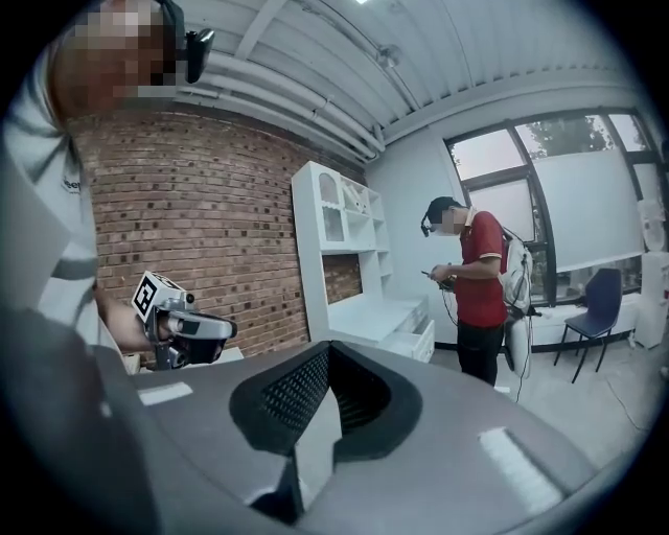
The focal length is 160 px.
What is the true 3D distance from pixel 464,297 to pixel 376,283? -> approx. 805 mm
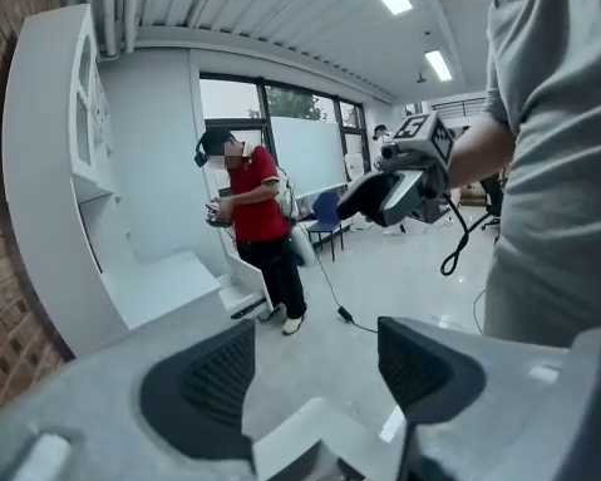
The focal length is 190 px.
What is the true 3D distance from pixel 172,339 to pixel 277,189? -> approx. 909 mm
